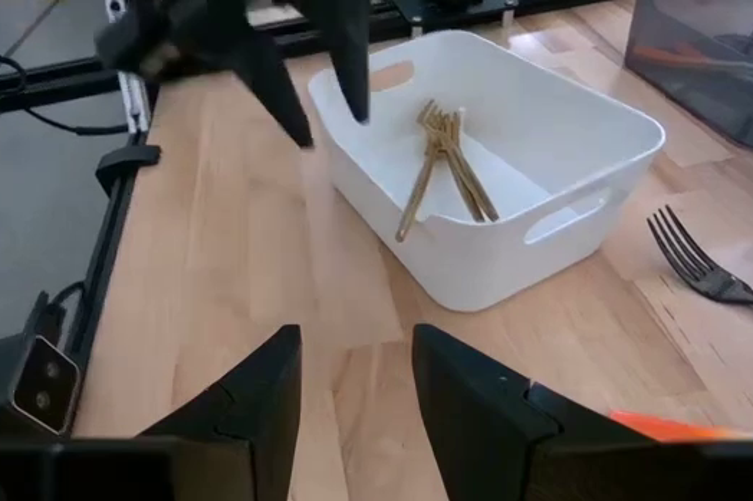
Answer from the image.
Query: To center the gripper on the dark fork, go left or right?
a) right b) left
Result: a
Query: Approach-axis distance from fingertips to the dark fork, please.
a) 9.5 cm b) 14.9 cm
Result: b
